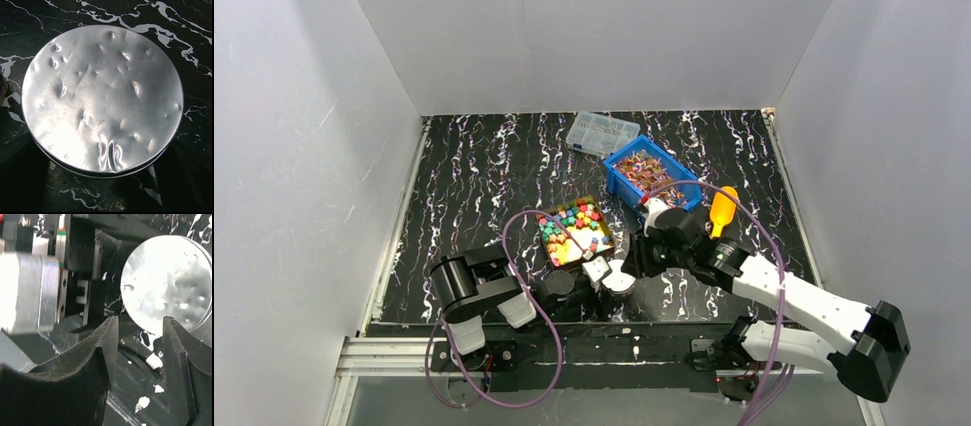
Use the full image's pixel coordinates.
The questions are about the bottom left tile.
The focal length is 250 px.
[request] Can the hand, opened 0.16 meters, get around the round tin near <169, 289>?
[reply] yes
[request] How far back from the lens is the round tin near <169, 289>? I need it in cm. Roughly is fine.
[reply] ~20 centimeters
